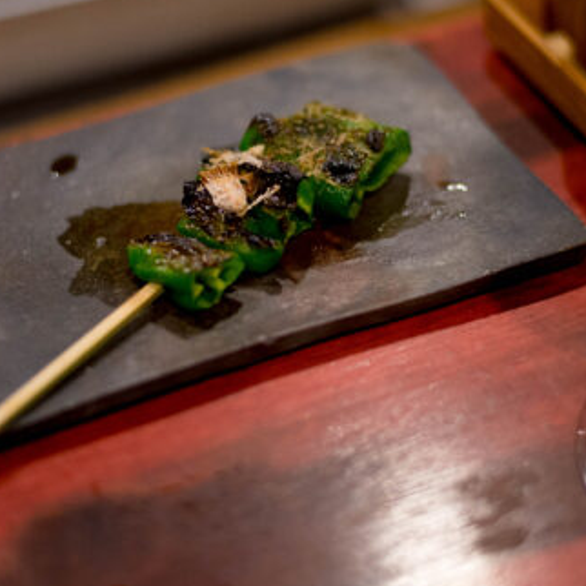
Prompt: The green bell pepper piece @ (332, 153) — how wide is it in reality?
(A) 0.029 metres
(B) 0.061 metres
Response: (A) 0.029 metres

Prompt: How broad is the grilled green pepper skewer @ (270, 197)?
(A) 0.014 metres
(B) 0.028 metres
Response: (B) 0.028 metres

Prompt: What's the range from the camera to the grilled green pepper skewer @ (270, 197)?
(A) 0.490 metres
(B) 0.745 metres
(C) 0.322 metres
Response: (A) 0.490 metres

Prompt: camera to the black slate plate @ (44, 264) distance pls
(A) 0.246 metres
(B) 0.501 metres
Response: (B) 0.501 metres

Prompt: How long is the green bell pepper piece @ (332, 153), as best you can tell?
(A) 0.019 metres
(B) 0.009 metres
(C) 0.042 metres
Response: (C) 0.042 metres

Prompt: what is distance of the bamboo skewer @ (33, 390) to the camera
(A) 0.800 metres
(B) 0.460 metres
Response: (B) 0.460 metres

